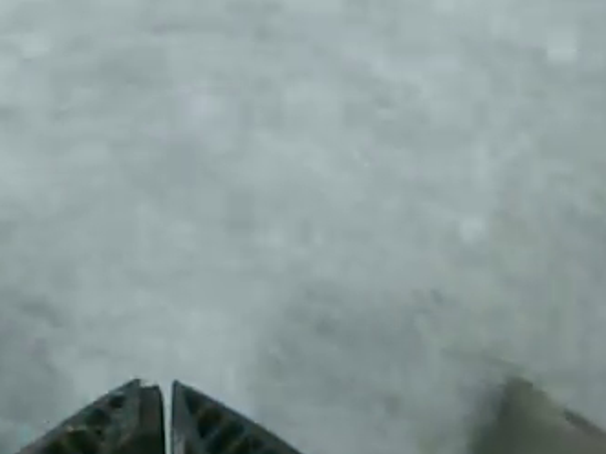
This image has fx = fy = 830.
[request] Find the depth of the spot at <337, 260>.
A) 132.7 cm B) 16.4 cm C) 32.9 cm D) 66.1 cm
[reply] B
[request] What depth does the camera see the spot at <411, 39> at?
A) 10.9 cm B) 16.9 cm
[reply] B
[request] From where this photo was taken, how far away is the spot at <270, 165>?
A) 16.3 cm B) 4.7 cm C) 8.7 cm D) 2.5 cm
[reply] A
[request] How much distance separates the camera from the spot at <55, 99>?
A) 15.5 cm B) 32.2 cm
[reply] A
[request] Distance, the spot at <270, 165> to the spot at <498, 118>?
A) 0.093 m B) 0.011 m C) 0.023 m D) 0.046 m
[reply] D
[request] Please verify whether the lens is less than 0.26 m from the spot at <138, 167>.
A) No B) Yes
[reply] B
